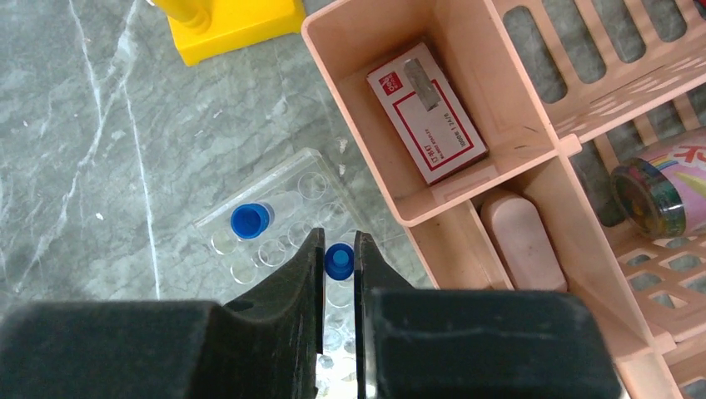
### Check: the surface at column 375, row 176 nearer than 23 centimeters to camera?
yes

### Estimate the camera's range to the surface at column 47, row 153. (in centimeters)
23.1 centimeters

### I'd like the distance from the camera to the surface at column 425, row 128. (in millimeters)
198 millimeters

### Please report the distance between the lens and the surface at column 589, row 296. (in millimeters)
157 millimeters

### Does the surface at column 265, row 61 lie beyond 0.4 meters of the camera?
no

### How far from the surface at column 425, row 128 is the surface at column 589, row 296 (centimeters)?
11.2 centimeters

